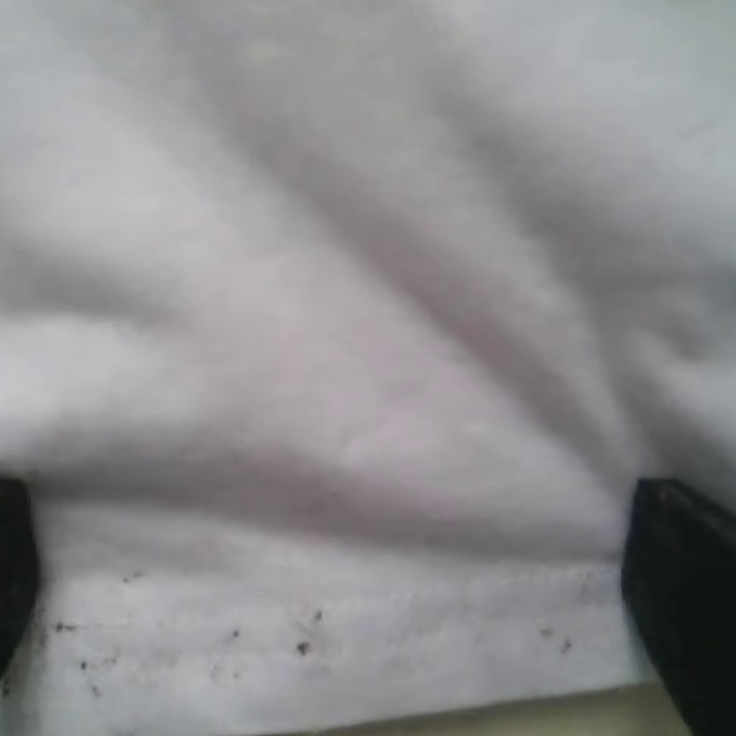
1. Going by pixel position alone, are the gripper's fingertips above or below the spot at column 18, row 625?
above
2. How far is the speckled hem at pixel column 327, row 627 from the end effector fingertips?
0.5 inches
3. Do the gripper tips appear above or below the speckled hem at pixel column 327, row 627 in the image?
above
